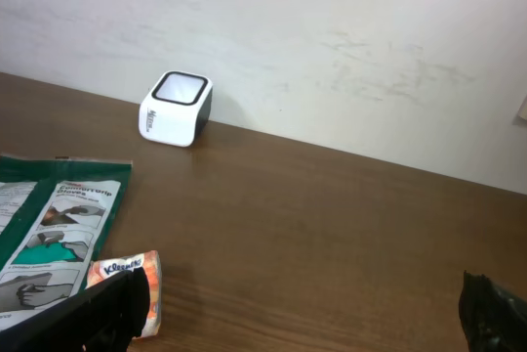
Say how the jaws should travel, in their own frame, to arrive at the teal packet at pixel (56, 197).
Left by 25.8 cm; down by 8.9 cm; forward by 22.1 cm
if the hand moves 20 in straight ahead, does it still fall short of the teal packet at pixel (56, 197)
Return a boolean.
False
